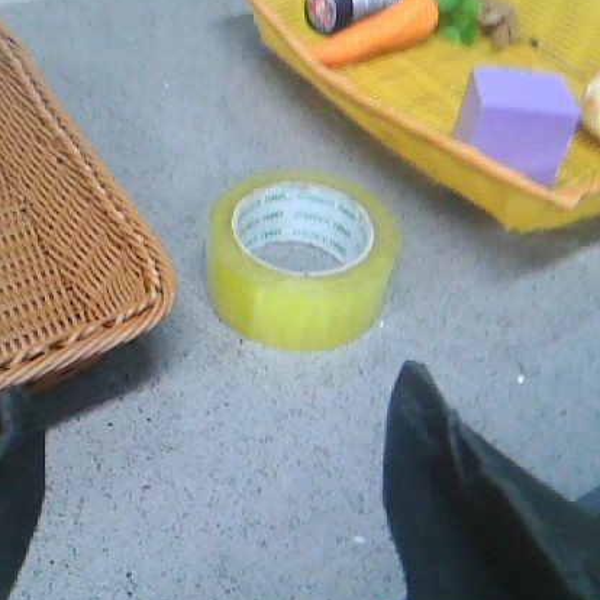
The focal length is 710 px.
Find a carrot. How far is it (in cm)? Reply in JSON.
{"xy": [409, 19], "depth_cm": 61.3}
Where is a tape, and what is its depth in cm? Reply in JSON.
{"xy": [293, 309], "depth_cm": 38.1}
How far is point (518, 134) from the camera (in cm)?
45.6
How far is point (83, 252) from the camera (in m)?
0.407
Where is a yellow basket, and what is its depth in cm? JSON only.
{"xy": [586, 22], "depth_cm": 61.3}
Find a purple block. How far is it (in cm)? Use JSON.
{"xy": [518, 113], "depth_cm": 44.8}
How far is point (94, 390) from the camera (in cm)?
38.0
